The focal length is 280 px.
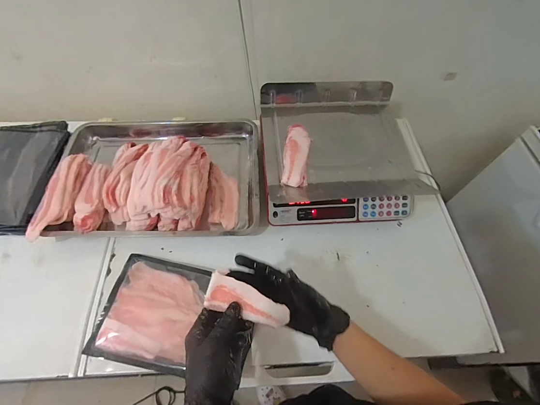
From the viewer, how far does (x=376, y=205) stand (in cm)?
64.0

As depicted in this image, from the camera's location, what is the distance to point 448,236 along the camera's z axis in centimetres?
65.8

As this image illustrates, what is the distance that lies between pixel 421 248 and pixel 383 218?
12.0cm

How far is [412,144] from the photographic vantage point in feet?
2.62

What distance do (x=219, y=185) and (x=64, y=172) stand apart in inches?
14.00

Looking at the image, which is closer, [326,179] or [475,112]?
[326,179]

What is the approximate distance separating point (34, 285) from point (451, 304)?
34.30 inches

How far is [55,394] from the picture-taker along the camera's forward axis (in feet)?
4.34

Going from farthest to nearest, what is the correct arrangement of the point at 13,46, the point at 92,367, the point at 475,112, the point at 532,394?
the point at 475,112 → the point at 13,46 → the point at 92,367 → the point at 532,394

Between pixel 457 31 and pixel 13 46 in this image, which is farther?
pixel 457 31

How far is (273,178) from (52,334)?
1.743 ft

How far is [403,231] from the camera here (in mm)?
674

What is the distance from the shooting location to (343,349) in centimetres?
43.2

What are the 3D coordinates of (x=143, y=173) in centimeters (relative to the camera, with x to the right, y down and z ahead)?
(-27.8, -6.4, 60.5)

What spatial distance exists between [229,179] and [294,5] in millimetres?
450

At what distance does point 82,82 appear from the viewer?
2.527ft

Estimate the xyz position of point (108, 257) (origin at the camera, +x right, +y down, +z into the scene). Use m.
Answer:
(-0.357, 0.122, 0.608)

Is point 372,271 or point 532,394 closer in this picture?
point 532,394

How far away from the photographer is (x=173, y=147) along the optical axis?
0.64 m

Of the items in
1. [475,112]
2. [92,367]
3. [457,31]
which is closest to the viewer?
[92,367]

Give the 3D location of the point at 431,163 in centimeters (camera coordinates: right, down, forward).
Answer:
(73.8, -17.8, 125.9)

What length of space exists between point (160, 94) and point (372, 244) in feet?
2.33

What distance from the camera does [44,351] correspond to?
20.53 inches
